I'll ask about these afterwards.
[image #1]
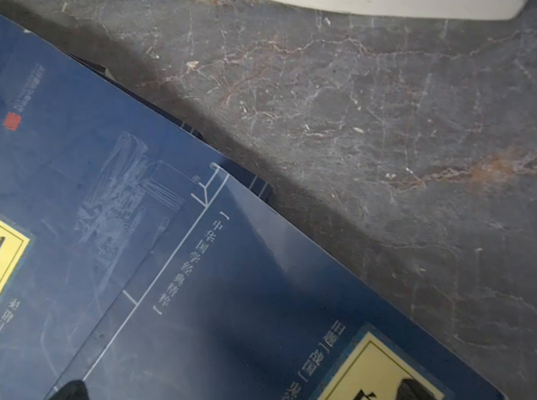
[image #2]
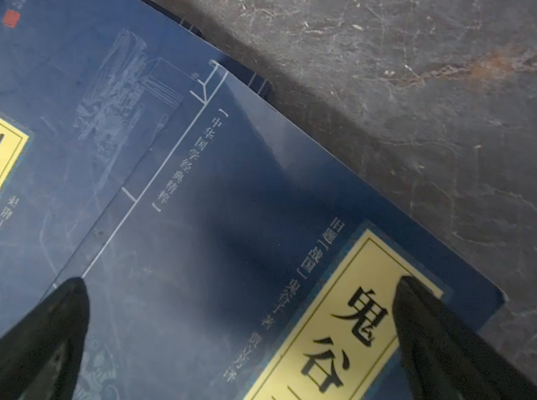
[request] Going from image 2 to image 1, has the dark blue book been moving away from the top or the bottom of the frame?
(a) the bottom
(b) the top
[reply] (b) the top
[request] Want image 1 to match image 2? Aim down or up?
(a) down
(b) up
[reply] (a) down
